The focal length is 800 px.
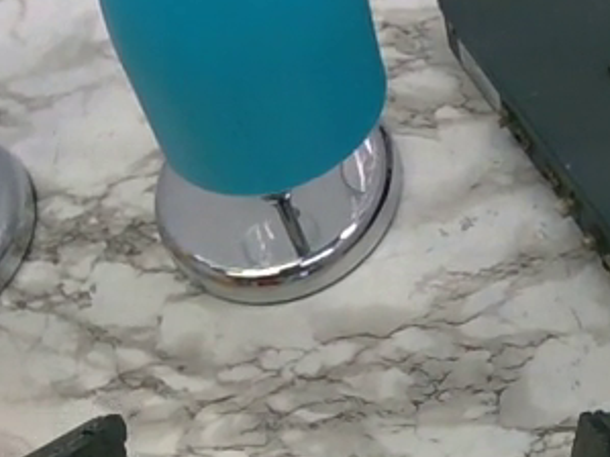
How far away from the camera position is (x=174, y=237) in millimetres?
470

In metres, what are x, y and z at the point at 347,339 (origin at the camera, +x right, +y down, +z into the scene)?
(0.023, 0.060, 0.427)

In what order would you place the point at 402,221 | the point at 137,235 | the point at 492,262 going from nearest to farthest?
the point at 492,262 < the point at 402,221 < the point at 137,235

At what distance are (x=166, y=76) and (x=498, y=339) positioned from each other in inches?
9.32

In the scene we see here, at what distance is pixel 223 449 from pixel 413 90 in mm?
243

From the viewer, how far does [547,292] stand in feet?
1.340

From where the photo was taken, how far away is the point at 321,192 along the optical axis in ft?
1.492

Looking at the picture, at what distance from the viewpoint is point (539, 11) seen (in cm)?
44.7

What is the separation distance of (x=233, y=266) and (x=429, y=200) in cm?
11.6

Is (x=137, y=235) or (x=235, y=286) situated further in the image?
(x=137, y=235)

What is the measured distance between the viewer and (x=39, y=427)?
45.4 centimetres

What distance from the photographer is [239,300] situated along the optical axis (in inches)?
17.91

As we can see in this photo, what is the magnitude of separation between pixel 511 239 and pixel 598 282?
0.053 m

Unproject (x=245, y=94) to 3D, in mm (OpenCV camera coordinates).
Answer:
(-16, -37, 237)

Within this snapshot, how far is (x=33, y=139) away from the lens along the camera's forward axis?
0.571m

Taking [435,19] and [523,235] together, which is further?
[435,19]

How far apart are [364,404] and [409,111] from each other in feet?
0.612

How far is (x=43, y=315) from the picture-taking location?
0.493 meters

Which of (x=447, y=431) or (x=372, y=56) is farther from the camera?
(x=447, y=431)

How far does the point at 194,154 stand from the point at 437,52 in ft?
0.960

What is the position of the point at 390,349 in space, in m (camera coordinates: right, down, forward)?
(0.045, 0.064, 0.417)

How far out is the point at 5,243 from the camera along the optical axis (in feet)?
1.676

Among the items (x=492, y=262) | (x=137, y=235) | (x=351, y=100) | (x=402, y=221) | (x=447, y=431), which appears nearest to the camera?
(x=351, y=100)
